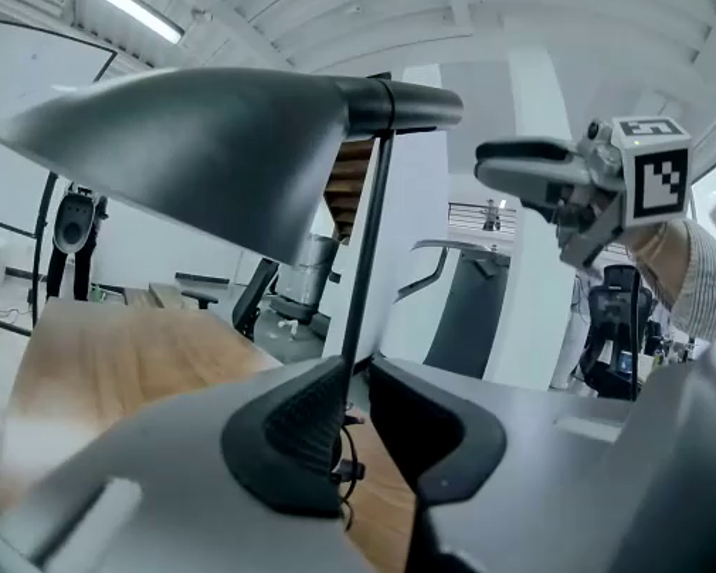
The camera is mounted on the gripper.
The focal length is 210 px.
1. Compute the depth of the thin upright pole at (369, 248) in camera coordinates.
Approx. 14.9 centimetres.
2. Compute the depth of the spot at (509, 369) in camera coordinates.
Approx. 68.1 centimetres.
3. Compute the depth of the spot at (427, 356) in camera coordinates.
Approx. 123.9 centimetres.
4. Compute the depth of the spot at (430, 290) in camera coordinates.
Approx. 128.8 centimetres.
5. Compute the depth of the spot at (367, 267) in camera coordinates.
Approx. 15.2 centimetres.
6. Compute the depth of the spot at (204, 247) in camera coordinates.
Approx. 296.7 centimetres.
